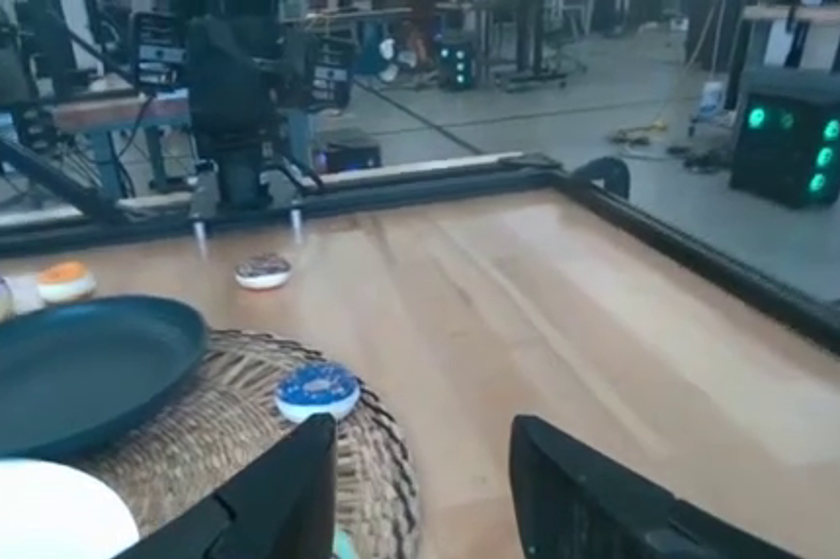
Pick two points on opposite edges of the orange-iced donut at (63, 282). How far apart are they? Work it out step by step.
True size ≈ 5.0 cm
Edge pixels: (38, 282), (94, 282)
Size in the image = 94 - 38 = 56 px
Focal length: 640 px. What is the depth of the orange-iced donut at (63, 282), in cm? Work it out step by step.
Depth = focal length * true size / size in the image = 640 * 5.0 / 56 = 57.1 cm
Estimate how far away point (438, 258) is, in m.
0.60
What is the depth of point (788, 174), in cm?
252.3
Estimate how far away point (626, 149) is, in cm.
339.4
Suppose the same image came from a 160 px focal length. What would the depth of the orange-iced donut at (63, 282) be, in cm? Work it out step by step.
Depth = focal length * true size / size in the image = 160 * 5.0 / 56 = 14.3 cm
